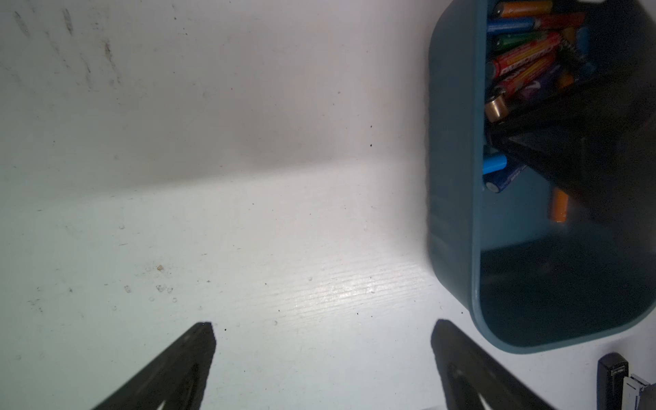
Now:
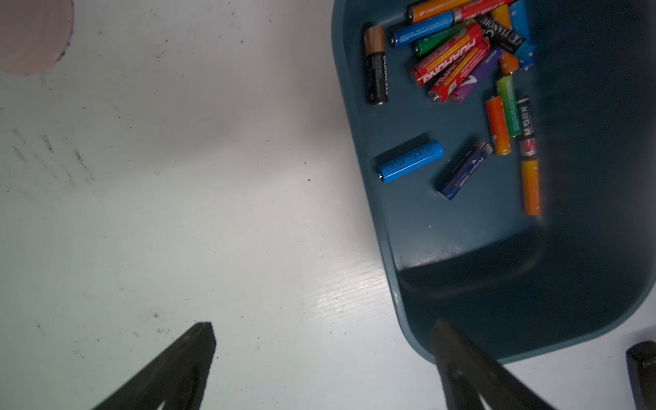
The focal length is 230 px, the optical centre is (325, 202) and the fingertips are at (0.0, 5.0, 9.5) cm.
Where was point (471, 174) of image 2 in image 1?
[521, 171]
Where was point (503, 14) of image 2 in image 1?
[570, 35]
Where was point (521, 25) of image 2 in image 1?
[583, 48]
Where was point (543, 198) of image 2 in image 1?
[569, 208]
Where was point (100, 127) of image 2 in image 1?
[146, 23]
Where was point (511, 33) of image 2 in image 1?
[578, 51]
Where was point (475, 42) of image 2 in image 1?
[550, 50]
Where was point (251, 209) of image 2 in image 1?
[303, 163]
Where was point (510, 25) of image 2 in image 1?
[576, 45]
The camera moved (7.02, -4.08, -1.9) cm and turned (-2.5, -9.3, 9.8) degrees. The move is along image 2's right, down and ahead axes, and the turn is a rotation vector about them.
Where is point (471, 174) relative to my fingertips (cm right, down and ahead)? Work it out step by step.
Same point in image 1: (521, 171)
Lens distortion: small
Corrected for the turn = (521, 171) rotated by (2.5, 9.3, -9.8) degrees = (588, 112)
Disparity in x = 588 - 471 = 117 px
Pixels from centre = 588 - 325 = 263 px
Depth = (focal length * move right - pixels from centre * move ahead) / disparity = (230 * 7.02 - 263 * (-1.9)) / 117 = (1614.6 - (-499.7)) / 117 = 2114.3 / 117 = 18.1 cm
Right of the camera = (x - centre x) * depth / focal length = (471 - 325) * 18.1 / 230 = 11.5 cm
Down from the camera = (y - centre y) * depth / focal length = (174 - 202) * 18.1 / 230 = -2.2 cm
Offset = (right, down, depth) - fingertips = (11.5, -2.2, 18.1) - (0.0, 5.0, 9.5) = (11.5, -7.2, 8.6) cm
Between the fingers? no
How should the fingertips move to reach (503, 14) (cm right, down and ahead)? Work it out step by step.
Same point in image 1: (570, 35)
Lens distortion: small
Corrected for the turn = (570, 35) rotated by (2.5, 9.3, -9.8) degrees = (636, -74)
Disparity in x = 636 - 503 = 133 px
Pixels from centre = 636 - 325 = 311 px
Depth = (focal length * move right - pixels from centre * move ahead) / disparity = (230 * 7.02 - 311 * (-1.9)) / 133 = (1614.6 - (-590.9)) / 133 = 2205.5 / 133 = 16.6 cm
Right of the camera ~ 12.9 cm
Down from the camera ~ -12.8 cm
Offset = (right, down, depth) - fingertips = (12.9, -12.8, 16.6) - (0.0, 5.0, 9.5) = (12.9, -17.8, 7.1) cm
Between the fingers? no
